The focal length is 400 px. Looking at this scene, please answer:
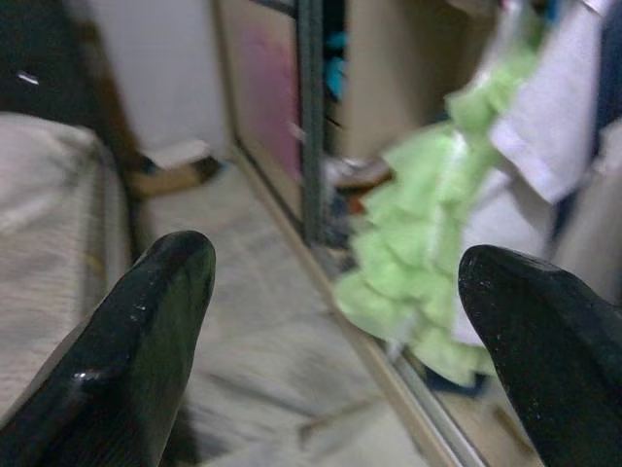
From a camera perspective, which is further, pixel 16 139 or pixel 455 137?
pixel 16 139

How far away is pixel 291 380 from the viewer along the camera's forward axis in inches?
36.69

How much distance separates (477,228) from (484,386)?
1.036ft

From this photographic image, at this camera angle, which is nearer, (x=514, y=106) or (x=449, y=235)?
(x=514, y=106)

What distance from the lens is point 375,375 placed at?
3.020 feet

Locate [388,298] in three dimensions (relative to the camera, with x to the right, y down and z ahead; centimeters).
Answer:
(14.1, 12.6, 76.7)

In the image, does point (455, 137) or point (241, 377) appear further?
point (241, 377)

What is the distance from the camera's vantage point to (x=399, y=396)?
835 mm

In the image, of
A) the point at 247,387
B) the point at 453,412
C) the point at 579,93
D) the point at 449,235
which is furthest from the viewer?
the point at 247,387

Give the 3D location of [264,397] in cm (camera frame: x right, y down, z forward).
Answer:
(-11.5, 37.6, 90.3)

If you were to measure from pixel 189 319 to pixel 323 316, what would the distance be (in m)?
1.015

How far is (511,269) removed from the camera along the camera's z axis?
0.269 ft

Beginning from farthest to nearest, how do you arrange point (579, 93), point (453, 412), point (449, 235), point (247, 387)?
point (247, 387)
point (453, 412)
point (449, 235)
point (579, 93)

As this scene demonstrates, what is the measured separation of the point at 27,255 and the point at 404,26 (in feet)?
3.124

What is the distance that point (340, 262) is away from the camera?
110.1 centimetres

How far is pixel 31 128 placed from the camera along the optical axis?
0.852 metres

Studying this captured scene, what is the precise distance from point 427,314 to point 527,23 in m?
0.449

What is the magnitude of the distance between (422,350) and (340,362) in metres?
0.338

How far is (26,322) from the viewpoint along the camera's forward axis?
573 mm

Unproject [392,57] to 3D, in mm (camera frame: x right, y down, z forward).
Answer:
(196, -446, 1008)

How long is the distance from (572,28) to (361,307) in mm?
566

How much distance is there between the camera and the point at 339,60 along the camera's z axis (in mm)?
1011

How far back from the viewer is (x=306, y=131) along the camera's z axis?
3.219 ft
